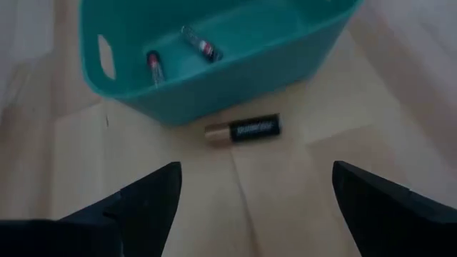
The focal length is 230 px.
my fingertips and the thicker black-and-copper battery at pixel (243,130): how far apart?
4.5cm
